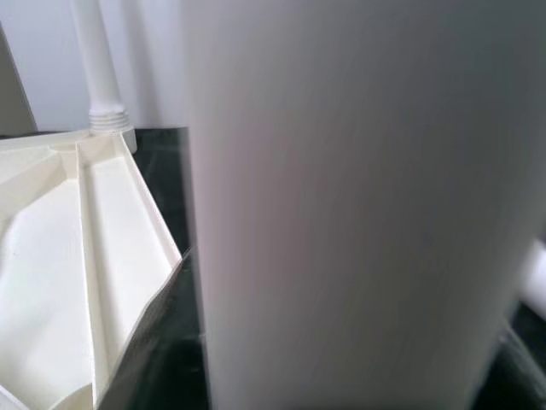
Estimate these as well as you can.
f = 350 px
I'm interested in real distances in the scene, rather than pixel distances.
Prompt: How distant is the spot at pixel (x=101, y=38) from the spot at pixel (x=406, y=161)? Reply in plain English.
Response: A straight line from the spot at pixel (x=406, y=161) to the spot at pixel (x=101, y=38) would be 52.2 cm long.

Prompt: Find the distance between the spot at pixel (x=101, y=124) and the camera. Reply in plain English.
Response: Seen from the camera, the spot at pixel (x=101, y=124) lies at a depth of 46.9 cm.

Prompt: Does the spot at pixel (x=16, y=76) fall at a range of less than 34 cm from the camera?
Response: no

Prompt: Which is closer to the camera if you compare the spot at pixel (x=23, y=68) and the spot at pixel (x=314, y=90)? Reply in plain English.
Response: The spot at pixel (x=23, y=68) and the spot at pixel (x=314, y=90) differ in depth, and the closer of them is the spot at pixel (x=314, y=90).

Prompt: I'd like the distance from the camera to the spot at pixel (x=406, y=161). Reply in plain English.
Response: The range from the camera to the spot at pixel (x=406, y=161) is 4.8 cm.

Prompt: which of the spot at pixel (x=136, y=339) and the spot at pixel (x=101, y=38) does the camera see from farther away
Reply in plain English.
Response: Of the spot at pixel (x=136, y=339) and the spot at pixel (x=101, y=38), the one with the larger depth is the spot at pixel (x=101, y=38).

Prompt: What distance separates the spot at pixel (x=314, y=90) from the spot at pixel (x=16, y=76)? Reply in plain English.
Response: The straight-line distance between the spot at pixel (x=314, y=90) and the spot at pixel (x=16, y=76) is 71.2 cm.

